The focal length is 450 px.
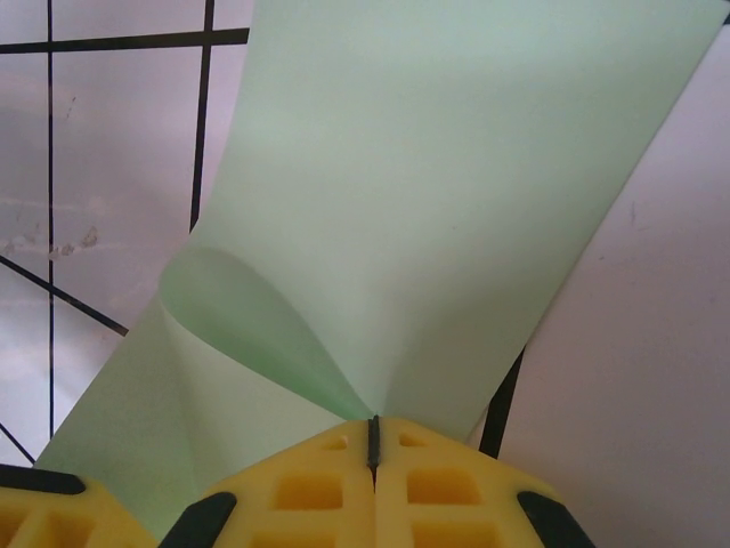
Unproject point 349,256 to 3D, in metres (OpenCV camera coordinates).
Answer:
(-0.004, -0.005, 0.106)

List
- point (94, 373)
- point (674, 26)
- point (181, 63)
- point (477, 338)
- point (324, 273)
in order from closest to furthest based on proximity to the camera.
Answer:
point (674, 26) < point (477, 338) < point (324, 273) < point (181, 63) < point (94, 373)

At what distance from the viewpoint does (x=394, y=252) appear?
0.099m

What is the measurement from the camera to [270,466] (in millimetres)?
71

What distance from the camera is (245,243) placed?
125mm

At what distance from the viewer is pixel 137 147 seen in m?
0.151

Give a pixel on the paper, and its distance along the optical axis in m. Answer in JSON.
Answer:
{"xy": [456, 171], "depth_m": 0.089}

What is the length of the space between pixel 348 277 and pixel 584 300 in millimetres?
51

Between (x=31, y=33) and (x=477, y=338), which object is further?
(x=31, y=33)

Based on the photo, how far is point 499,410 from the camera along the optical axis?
0.292 ft

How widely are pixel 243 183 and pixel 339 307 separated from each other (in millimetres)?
45

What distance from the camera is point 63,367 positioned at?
0.202 m

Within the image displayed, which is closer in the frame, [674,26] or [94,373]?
[674,26]

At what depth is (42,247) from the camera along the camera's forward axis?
0.659 feet

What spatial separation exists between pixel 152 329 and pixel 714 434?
0.143 m

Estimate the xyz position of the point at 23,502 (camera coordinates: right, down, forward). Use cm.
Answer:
(-7.2, 4.8, 9.5)

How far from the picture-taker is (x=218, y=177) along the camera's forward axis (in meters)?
0.129

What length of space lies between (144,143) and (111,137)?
22 millimetres
